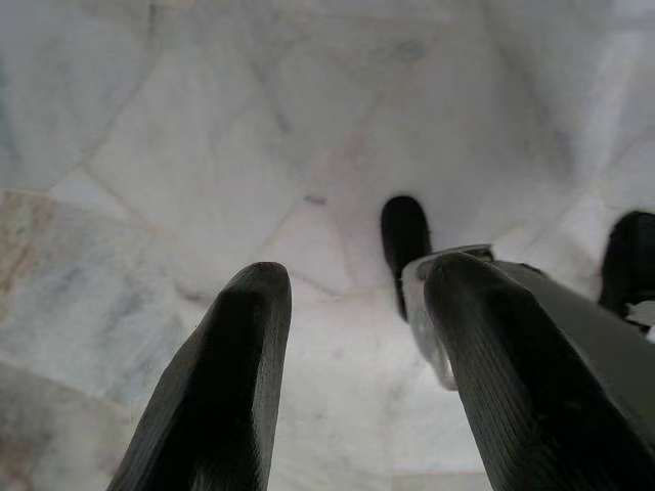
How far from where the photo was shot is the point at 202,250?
2.293 ft

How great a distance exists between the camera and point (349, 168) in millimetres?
654

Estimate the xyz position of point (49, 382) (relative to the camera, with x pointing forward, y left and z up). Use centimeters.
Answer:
(78.6, 53.4, -26.1)

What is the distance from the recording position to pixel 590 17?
60.2 cm

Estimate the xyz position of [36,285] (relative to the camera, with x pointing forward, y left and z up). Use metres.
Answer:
(0.750, 0.534, -0.075)

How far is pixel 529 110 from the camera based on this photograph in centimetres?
62.1

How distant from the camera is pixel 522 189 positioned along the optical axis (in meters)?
0.633

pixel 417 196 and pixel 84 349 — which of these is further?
pixel 84 349

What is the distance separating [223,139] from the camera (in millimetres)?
670

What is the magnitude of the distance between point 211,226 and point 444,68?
444 mm

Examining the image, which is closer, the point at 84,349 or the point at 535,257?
the point at 535,257

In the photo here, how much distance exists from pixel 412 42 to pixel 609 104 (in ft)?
0.998

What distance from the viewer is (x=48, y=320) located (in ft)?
2.488

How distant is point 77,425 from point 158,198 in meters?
0.481

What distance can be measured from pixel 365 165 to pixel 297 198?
12.1 centimetres

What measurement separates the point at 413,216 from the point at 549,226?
0.207 metres

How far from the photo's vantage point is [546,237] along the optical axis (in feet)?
2.095

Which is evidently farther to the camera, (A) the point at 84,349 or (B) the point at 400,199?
(A) the point at 84,349

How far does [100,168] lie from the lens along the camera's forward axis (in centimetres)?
70.3

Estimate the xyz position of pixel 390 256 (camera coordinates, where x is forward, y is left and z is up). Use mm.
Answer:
(660, -94, -18)

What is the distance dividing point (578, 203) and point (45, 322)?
0.933 m
